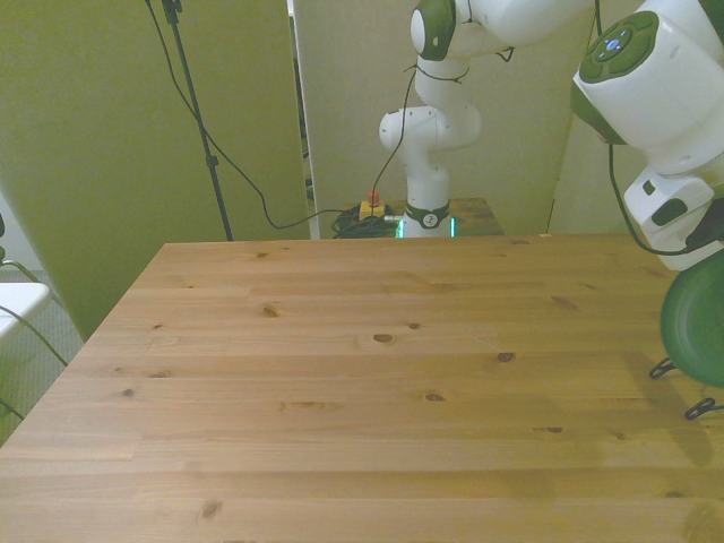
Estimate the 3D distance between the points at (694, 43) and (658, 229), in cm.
17.8
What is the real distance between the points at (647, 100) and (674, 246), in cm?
18.6
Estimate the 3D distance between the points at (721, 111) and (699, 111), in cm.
2.2
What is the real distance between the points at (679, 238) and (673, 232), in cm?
1.1
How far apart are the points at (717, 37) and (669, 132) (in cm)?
11.5
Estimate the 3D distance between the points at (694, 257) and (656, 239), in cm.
5.5
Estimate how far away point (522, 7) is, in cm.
56.6
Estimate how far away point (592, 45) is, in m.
0.400
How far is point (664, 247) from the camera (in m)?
0.471
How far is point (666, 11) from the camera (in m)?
0.411
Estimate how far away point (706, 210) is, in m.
0.445
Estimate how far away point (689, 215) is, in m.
0.438
